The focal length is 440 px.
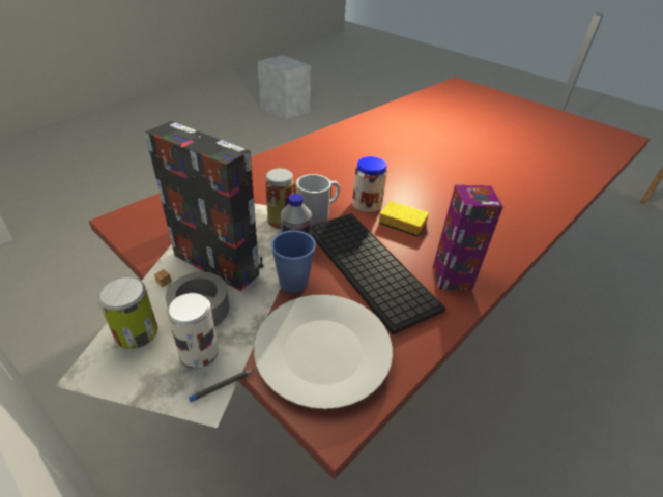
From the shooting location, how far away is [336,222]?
105.7 centimetres

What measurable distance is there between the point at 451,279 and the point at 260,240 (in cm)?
43.6

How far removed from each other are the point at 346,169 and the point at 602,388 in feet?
4.360

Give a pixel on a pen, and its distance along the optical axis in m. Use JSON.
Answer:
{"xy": [219, 385], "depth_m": 0.711}

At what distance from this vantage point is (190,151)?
0.731m

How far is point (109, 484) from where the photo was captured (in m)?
1.333

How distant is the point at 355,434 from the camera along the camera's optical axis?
66.9 cm

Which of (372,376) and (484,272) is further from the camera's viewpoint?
(484,272)

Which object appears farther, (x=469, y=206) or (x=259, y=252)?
(x=259, y=252)

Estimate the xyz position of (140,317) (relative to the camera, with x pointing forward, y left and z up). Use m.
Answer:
(0.730, 0.320, -0.116)

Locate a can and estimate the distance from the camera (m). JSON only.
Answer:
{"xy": [128, 313], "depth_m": 0.709}

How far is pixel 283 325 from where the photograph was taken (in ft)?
2.663

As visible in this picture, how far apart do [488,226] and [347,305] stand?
306 millimetres

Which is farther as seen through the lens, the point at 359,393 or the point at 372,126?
the point at 372,126

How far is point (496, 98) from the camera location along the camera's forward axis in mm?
1796

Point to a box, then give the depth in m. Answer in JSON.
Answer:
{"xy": [207, 201], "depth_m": 0.780}

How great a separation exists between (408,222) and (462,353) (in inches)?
37.36

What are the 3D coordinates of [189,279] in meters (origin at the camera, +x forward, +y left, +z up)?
(0.839, 0.275, -0.059)

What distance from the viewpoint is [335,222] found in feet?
3.466

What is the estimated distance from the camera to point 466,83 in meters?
1.923

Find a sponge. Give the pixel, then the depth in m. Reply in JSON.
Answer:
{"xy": [403, 218], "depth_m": 1.055}
